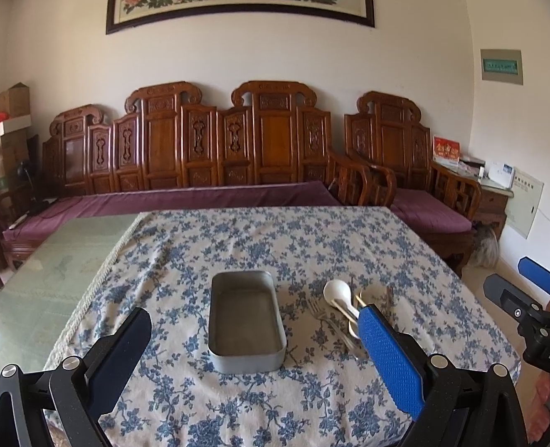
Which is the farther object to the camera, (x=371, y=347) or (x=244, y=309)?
(x=244, y=309)

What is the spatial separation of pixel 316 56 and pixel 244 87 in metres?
0.52

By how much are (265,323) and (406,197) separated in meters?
1.31

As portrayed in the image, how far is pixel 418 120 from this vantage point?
154.1 centimetres

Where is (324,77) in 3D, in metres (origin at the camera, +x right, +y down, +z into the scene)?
(0.332, -0.941, 1.446)

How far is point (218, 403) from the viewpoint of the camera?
304 millimetres

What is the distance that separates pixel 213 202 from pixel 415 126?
148.8cm

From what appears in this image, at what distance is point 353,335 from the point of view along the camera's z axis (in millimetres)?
435

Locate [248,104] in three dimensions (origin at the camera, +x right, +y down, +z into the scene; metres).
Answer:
(-0.149, -0.731, 1.450)

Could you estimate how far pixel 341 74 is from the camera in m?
1.44

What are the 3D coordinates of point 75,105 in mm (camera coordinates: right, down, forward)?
(-1411, -885, 1277)

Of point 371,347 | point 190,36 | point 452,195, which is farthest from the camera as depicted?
point 452,195

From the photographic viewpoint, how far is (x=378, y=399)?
1.021 ft

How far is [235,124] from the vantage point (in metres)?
1.47

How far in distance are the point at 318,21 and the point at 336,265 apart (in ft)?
5.16

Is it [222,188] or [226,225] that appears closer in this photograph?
[226,225]

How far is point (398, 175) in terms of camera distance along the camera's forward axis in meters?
1.62

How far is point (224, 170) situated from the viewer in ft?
4.97

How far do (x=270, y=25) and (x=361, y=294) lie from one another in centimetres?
160.5

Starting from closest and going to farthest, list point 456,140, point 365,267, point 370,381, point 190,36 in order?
point 370,381 → point 365,267 → point 190,36 → point 456,140

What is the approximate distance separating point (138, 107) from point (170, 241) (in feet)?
3.85

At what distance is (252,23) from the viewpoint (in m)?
1.25

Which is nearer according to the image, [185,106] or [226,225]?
[226,225]
